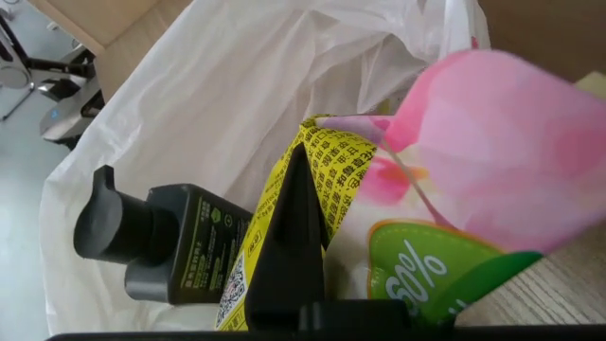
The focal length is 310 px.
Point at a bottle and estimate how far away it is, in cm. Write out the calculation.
Location: (171, 235)
Edges: (135, 298), (176, 185)
Size in pixels = √((176 - 135)² + (298 - 185)²) = 120 px
Actual size ≈ 6.0 cm
Distance = focal length · actual size / size in pixels = 310 · 6.0 / 120 = 15.5 cm
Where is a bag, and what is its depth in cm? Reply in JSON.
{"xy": [258, 62], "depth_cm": 23.6}
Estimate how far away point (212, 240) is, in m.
0.171
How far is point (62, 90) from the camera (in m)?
1.504
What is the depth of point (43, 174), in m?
1.722
